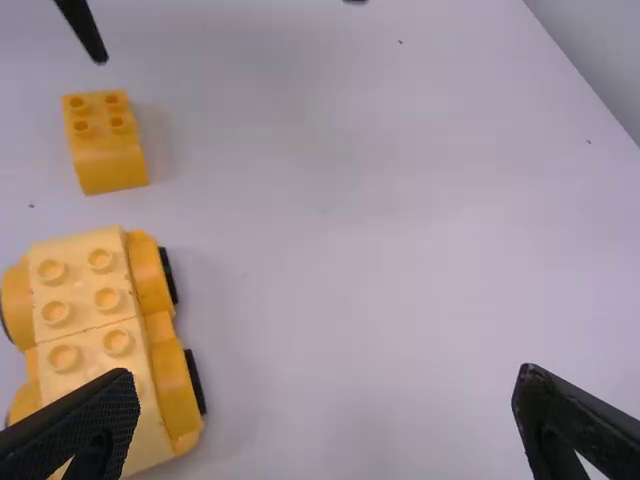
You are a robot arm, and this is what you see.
(1) For this image, is the camera closer to the car near <101, 331> or not, when compared with the brick near <105, 150>? (yes/no)
Solution: yes
(2) Give the depth of the spot at pixel <533, 76> relative to the camera. Answer in inches. No need to be exact.
Solution: roughly 14 inches
(3) So how far away from us is the spot at pixel <151, 377> in this picture? Answer in inches. No need to be exact.
Solution: roughly 5 inches
(4) Along the viewing direction, how far away is the spot at pixel <622, 320>? Answer in inches. No need to be exact.
Solution: roughly 9 inches
(5) How much distance lies between the car near <101, 331> and the brick near <105, 150>, point to point? Answer in inches. No need to be exact.
Solution: roughly 4 inches
(6) Which has the larger depth value, the spot at pixel <109, 46> or the spot at pixel <224, 429>?
Solution: the spot at pixel <109, 46>
(7) How far is the spot at pixel <622, 320> away from the spot at pixel <224, 429>? Answer in inches. No need to be exact.
Solution: roughly 9 inches
(8) Identify whichever of the spot at pixel <36, 442> and the spot at pixel <270, 110> lies farther from the camera.
Solution: the spot at pixel <270, 110>
